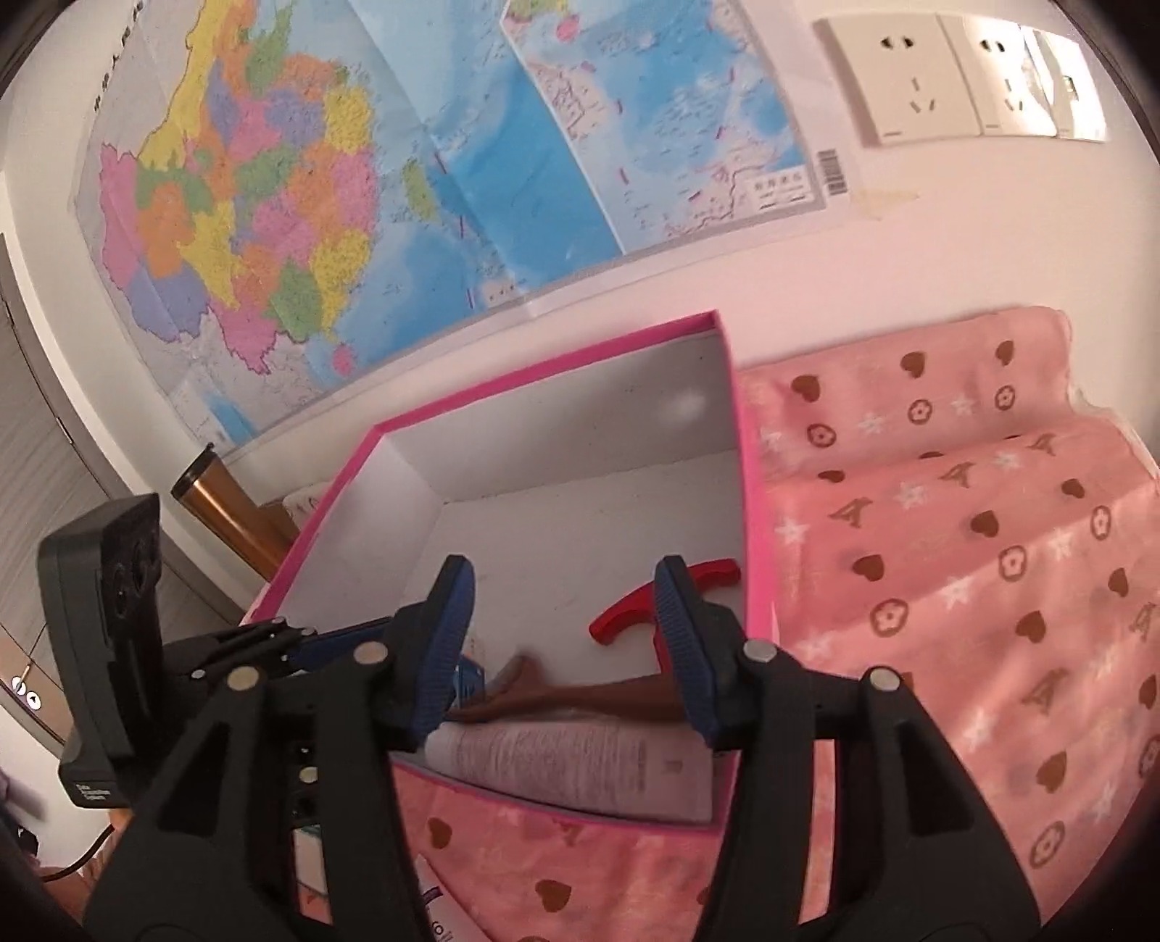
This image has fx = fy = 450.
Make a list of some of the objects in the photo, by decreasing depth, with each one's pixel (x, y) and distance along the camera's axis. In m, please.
1. brown tumbler: [206, 488], 0.402 m
2. red plastic tool: [636, 608], 0.223 m

